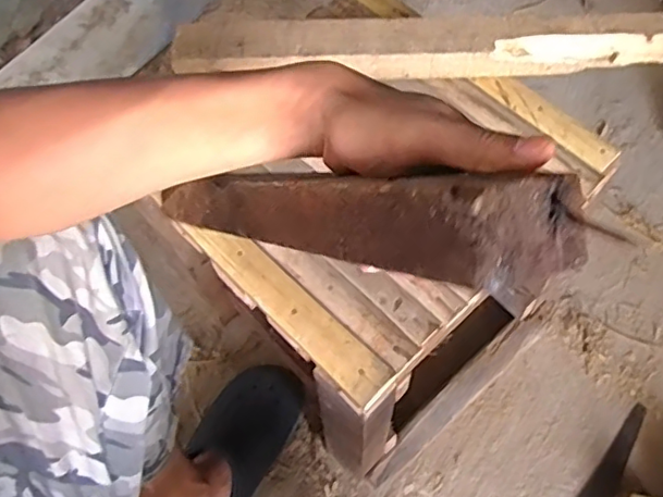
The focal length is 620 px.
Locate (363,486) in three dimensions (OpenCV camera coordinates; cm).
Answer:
(4.4, 32.0, 84.7)

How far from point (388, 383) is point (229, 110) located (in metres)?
0.289

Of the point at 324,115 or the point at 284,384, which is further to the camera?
the point at 284,384

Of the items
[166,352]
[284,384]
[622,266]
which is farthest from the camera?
[622,266]

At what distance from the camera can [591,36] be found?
0.645 meters

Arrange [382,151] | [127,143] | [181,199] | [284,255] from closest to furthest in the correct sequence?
[382,151]
[127,143]
[181,199]
[284,255]

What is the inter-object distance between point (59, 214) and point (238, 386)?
22.09 inches

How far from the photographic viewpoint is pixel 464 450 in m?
0.861

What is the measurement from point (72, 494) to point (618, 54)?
2.197 feet

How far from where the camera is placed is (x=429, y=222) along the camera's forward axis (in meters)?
0.230

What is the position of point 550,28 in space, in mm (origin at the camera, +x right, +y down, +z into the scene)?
(240, -241, 652)

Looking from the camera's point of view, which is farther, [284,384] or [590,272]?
[590,272]

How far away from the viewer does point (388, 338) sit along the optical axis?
53.4 centimetres

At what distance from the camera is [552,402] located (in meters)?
0.881

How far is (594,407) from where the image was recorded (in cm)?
87.3

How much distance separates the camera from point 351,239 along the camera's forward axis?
281 mm

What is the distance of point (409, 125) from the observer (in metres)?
0.264

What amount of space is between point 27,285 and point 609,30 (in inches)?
24.22

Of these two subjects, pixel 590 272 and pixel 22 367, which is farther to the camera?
pixel 590 272

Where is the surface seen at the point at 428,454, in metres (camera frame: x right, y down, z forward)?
(0.136, 0.285, 0.865)

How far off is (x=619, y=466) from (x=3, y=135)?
83.7 centimetres

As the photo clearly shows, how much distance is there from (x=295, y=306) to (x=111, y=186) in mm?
247

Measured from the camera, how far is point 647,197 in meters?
1.027
